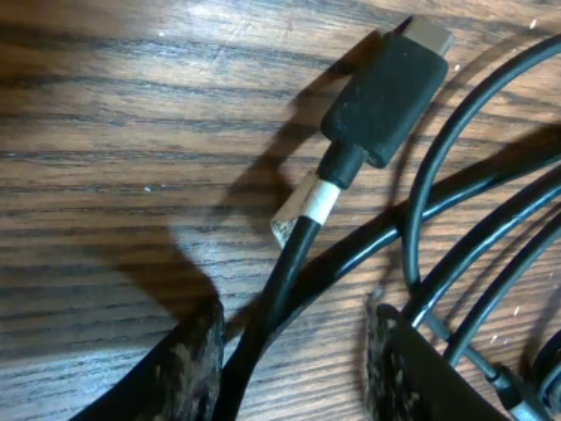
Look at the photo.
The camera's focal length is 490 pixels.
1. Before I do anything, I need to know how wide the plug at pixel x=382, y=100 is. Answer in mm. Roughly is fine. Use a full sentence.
The real width of the plug at pixel x=382, y=100 is roughly 13 mm.
